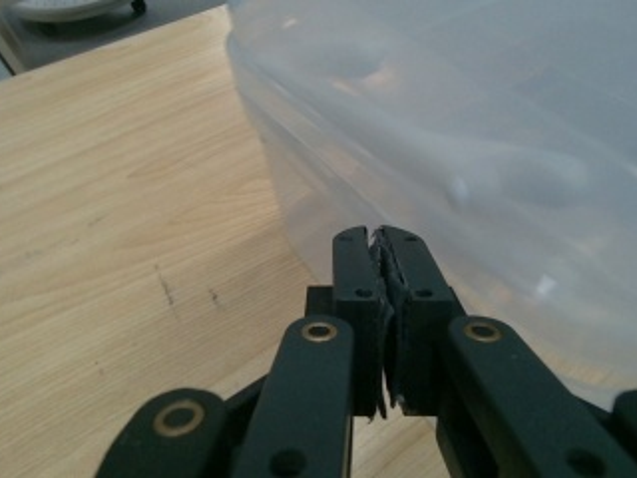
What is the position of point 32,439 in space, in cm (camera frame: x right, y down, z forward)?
(-12.7, 8.9, 19.3)

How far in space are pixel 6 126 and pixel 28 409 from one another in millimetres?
233

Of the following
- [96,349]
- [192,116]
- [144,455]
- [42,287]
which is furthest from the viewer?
[192,116]

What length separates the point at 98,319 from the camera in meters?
0.227

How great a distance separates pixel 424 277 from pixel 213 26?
0.399m

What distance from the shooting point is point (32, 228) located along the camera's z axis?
268mm

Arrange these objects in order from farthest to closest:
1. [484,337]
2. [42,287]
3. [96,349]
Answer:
1. [42,287]
2. [96,349]
3. [484,337]

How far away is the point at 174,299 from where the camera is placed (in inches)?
9.12

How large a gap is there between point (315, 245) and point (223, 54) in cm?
23.0

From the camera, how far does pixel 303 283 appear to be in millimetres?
233

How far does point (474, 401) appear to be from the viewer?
6.1 centimetres

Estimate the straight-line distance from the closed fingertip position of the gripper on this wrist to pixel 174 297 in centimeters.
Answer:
15.3

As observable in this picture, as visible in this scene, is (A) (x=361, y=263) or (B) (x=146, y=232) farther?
(B) (x=146, y=232)

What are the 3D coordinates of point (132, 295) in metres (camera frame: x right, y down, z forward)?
(-0.100, 0.031, 0.235)

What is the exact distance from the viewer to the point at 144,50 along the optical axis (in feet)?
1.263

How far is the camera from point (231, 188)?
0.278 metres

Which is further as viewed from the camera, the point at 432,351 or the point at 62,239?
the point at 62,239

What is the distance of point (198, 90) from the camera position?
1.128 ft

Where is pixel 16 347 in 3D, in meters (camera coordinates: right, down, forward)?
(-0.153, 0.055, 0.220)

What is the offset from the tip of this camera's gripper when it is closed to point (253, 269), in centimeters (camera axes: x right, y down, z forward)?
(-4.9, 1.1, 12.8)

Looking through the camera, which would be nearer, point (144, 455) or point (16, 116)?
point (144, 455)

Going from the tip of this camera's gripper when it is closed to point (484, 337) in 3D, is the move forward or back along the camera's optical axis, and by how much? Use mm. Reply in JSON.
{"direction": "back", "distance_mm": 39}

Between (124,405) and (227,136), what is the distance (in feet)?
0.613

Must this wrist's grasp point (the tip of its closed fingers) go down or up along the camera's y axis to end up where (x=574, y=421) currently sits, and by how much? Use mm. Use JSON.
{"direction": "down", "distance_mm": 16}

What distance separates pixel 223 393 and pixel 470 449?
0.506 feet

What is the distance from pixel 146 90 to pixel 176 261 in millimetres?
176

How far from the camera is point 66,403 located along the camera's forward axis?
202mm
